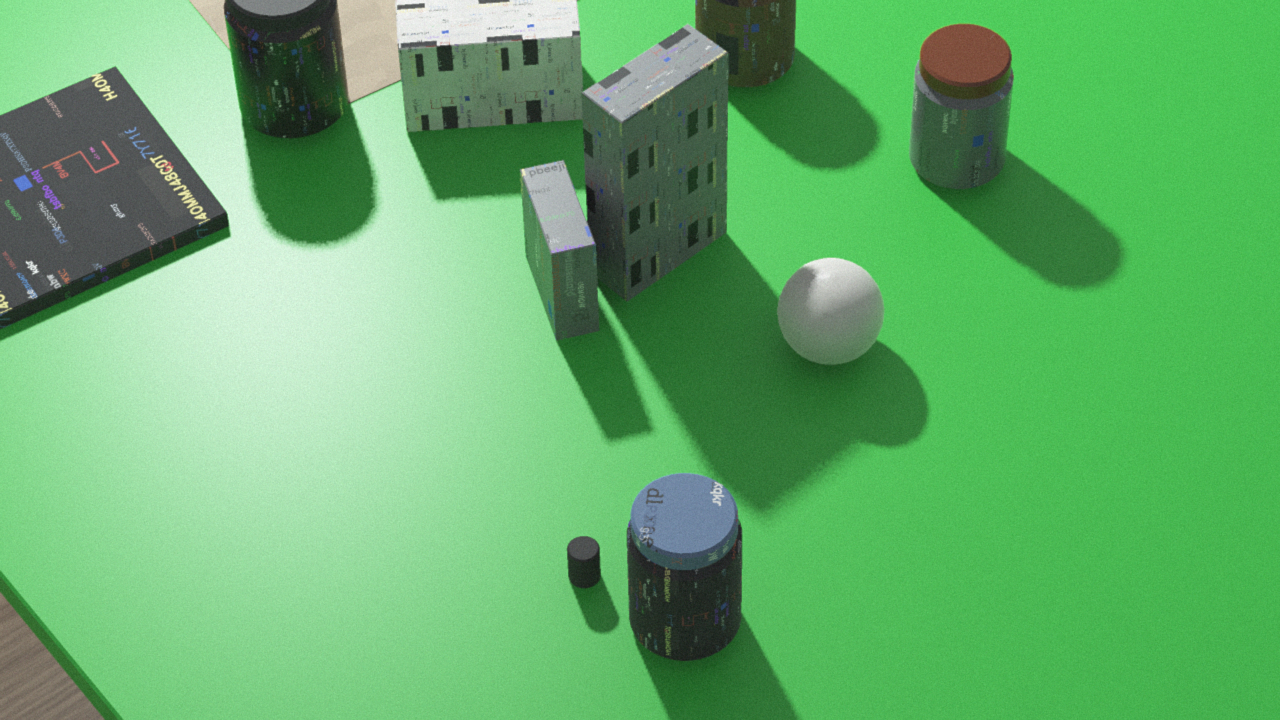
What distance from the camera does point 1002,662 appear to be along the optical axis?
180.8 cm

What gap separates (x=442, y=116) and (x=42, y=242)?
0.279m

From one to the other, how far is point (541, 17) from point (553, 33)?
1.8 cm

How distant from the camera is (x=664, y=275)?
200.9 cm

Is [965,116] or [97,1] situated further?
[97,1]

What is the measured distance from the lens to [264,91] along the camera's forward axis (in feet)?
6.748

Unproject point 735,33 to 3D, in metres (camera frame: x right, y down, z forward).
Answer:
(0.064, -0.218, 2.077)

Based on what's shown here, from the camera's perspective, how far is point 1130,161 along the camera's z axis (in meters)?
2.070

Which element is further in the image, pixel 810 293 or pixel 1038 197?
pixel 1038 197

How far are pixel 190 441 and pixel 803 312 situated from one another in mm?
388

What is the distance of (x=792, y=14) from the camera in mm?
2089

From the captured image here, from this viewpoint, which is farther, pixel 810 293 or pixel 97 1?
pixel 97 1

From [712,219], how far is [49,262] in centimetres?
42.9

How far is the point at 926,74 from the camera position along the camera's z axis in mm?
1994

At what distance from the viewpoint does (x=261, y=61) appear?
2.035 m

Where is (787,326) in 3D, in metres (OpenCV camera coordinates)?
(0.091, -0.021, 1.928)

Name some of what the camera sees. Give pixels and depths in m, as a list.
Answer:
- box [560,250]: 1.915 m
- ball [831,311]: 1.910 m

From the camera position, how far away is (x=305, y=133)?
208.6 cm
